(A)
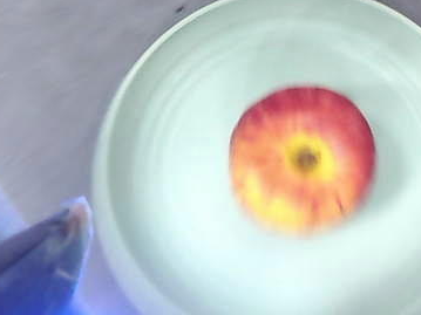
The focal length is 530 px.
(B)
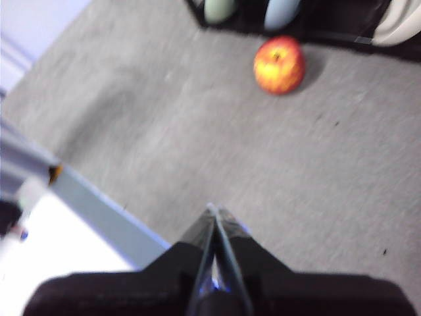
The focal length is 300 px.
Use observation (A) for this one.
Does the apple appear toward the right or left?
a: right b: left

a

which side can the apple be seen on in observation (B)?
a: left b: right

b

